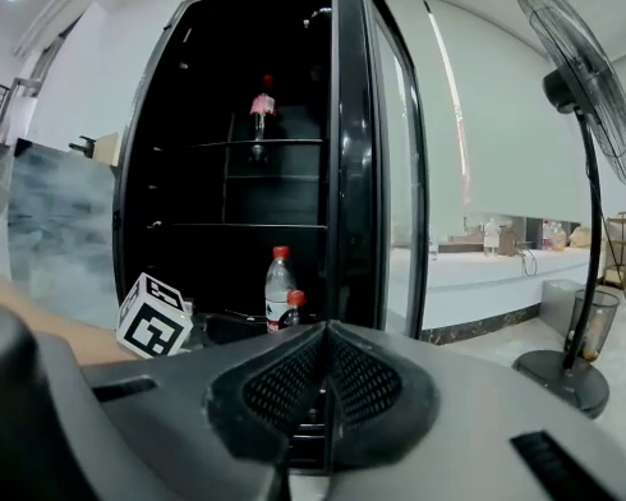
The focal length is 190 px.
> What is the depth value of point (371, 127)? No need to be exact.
~15 cm
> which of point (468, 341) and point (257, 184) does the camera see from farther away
point (468, 341)
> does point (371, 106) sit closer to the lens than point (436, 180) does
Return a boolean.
true
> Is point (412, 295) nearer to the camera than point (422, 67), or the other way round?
point (412, 295)
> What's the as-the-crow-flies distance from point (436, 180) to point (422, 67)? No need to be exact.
~73 cm
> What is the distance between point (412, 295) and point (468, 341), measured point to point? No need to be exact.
~60 cm
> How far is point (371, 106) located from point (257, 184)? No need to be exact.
~42 cm
